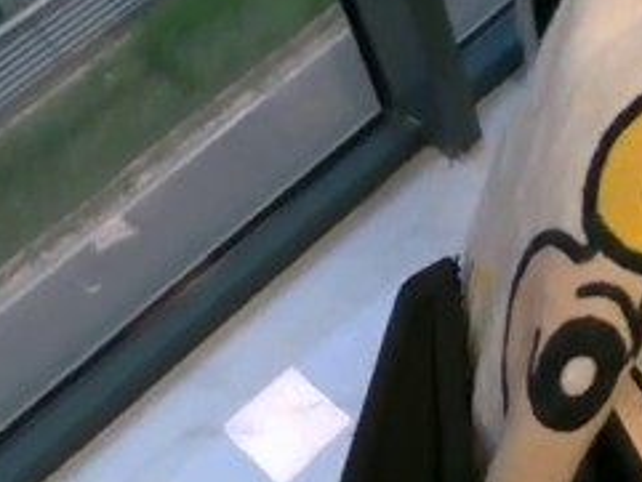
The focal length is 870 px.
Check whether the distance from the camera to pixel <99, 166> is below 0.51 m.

No.

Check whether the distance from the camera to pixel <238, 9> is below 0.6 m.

No.

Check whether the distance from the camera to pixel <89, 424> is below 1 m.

No.

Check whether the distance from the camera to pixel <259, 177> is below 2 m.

Yes.

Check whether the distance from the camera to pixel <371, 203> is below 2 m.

Yes.

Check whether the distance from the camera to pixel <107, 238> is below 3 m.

Yes.

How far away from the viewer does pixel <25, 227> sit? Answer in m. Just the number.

1.22

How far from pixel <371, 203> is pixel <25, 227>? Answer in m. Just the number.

0.52

